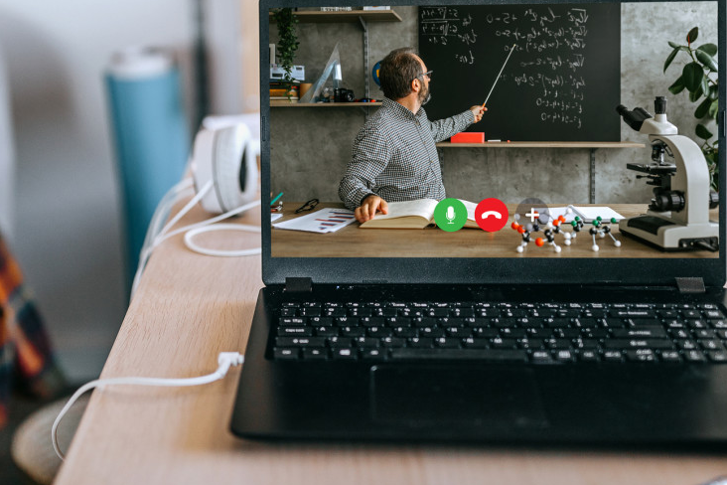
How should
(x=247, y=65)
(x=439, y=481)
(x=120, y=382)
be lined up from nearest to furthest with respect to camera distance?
1. (x=439, y=481)
2. (x=120, y=382)
3. (x=247, y=65)

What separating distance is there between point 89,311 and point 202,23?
806 mm

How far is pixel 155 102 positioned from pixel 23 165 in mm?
503

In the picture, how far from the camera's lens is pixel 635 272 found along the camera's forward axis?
714 millimetres

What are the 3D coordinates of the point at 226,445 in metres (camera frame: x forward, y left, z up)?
(0.49, 0.08, -0.12)

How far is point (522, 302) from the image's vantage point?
0.65 meters

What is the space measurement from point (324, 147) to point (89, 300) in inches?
60.0

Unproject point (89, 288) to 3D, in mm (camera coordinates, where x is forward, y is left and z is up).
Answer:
(2041, 708, -121)

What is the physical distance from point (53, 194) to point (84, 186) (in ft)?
0.28

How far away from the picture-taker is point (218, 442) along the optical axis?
19.3 inches

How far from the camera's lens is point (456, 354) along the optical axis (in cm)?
57

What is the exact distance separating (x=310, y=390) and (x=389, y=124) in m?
0.27

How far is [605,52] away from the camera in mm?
701

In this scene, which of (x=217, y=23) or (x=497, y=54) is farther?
(x=217, y=23)

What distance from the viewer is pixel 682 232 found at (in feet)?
2.30

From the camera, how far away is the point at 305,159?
705 millimetres

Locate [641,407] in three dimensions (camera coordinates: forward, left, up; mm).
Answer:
(512, -166, -99)

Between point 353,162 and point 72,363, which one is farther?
point 72,363

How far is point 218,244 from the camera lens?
84 cm

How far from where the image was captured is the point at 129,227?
1.73 m

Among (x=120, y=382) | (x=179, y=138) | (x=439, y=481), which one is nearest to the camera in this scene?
(x=439, y=481)

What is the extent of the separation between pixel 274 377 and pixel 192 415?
0.06 meters
